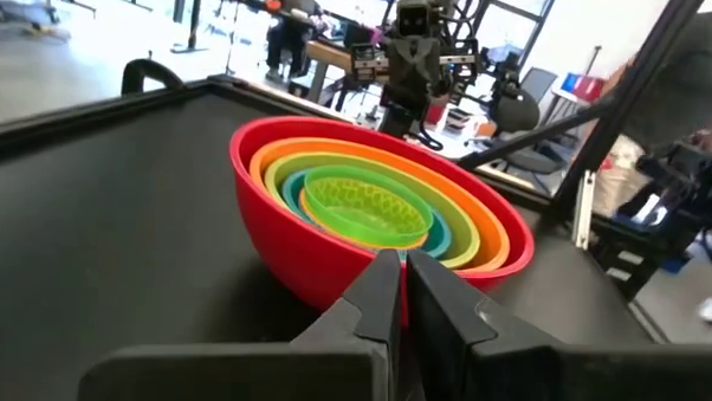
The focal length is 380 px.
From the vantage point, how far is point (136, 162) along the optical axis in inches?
18.09

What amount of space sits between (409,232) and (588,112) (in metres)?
0.535

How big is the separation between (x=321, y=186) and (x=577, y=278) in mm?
428

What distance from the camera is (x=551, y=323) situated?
426mm

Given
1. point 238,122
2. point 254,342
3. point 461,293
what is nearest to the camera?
point 461,293

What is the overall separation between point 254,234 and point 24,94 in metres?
3.337

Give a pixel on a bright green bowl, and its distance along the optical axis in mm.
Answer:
(366, 207), 395 mm

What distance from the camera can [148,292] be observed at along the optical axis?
0.292 metres

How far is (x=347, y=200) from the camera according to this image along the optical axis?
0.392 metres

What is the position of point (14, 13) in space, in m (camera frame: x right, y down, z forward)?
(-3.196, -1.753, 3.667)

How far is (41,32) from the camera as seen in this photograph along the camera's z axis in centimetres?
383.9

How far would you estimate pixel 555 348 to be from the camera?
0.116ft

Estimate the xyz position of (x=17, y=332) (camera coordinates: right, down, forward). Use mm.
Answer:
(-205, 80, 235)

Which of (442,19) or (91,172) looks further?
(442,19)

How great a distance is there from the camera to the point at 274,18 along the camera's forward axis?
4223mm

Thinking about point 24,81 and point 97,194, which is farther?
point 24,81

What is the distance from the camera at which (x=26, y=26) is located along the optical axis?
3.689 metres

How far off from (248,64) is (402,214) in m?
4.523
